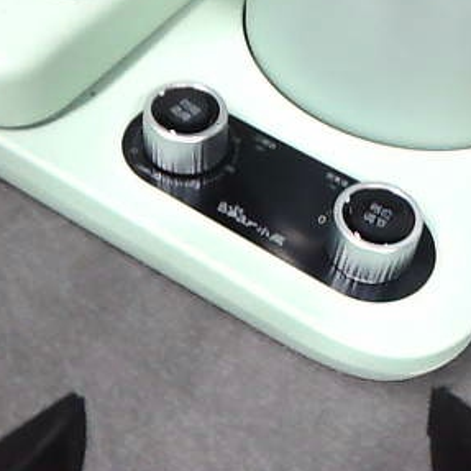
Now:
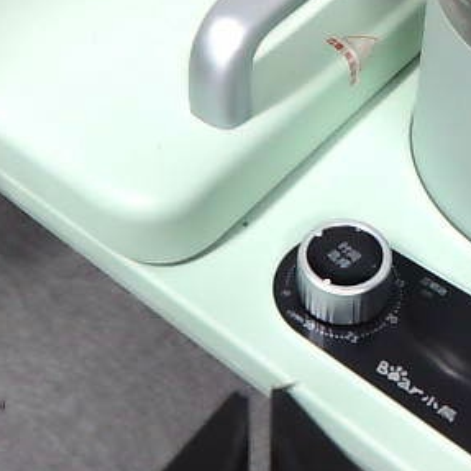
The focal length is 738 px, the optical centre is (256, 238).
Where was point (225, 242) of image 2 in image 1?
[74, 108]
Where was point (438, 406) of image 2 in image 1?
[270, 234]
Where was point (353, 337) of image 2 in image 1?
[196, 184]
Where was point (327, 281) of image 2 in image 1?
[171, 131]
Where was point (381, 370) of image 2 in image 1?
[221, 209]
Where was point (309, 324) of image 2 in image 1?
[156, 175]
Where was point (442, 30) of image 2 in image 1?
out of view
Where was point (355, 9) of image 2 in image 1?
out of view
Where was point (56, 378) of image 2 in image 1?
out of view
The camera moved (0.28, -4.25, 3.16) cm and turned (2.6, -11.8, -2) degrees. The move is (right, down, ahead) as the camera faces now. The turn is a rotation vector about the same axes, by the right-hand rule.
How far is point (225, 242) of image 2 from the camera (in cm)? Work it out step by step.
In image 1: (74, 108)
Lens distortion: small
Without the rotation = (74, 108) rotated by (-2.6, 11.8, 2) degrees = (234, 142)
Shift in y = 142 - 242 = -100 px
Pixels from centre = 142 - 238 = -96 px
Depth = (focal length * move down - pixels from centre * move ahead) / shift = (738 * (-4.25) - (-96) * 3.16) / (-100) = (-3136.5 - (-303.36)) / (-100) = -2833.14 / (-100) = 28.3 cm
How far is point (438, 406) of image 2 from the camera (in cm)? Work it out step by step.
In image 1: (270, 234)
Lens distortion: small
Without the rotation = (270, 234) rotated by (-2.6, 11.8, 2) degrees = (424, 271)
Shift in y = 271 - 406 = -135 px
Pixels from centre = 271 - 238 = 33 px
Depth = (focal length * move down - pixels from centre * move ahead) / shift = (738 * (-4.25) - 33 * 3.16) / (-135) = (-3136.5 - 104.28) / (-135) = -3240.78 / (-135) = 24.0 cm
